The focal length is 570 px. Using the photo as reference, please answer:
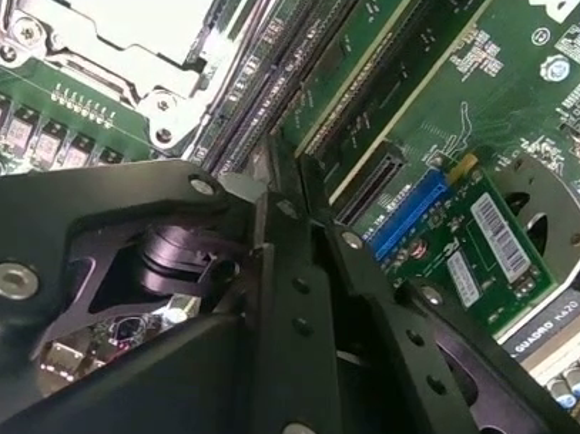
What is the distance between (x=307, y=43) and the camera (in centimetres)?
16.9

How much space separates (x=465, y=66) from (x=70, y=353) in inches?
7.22

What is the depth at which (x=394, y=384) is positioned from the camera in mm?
89

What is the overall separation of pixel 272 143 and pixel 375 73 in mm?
39

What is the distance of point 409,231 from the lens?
195 millimetres

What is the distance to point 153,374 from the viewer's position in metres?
0.073

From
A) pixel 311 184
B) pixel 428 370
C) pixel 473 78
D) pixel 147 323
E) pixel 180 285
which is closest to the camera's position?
pixel 428 370

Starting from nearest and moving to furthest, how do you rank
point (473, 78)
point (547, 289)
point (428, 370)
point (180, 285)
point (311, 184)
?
point (428, 370) → point (180, 285) → point (547, 289) → point (311, 184) → point (473, 78)

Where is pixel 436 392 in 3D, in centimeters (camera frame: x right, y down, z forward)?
(2.3, 2.7, 9.1)

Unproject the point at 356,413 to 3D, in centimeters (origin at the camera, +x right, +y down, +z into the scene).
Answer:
(1.0, 2.9, 8.6)

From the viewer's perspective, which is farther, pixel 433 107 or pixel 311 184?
pixel 433 107

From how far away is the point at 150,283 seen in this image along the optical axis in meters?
0.109

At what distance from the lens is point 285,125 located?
0.593 feet

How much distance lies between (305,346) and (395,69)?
105mm

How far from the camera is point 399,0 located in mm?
145

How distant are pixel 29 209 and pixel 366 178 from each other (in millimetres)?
124

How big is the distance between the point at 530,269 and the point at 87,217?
10.3cm

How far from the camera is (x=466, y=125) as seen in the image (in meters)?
0.186

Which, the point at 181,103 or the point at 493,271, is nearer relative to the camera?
the point at 493,271

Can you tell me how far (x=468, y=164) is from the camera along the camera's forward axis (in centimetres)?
18.2

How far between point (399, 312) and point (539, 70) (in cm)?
10.9

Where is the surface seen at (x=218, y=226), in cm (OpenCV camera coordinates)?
(-1.5, 0.2, 12.0)

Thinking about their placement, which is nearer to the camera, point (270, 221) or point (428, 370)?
point (428, 370)
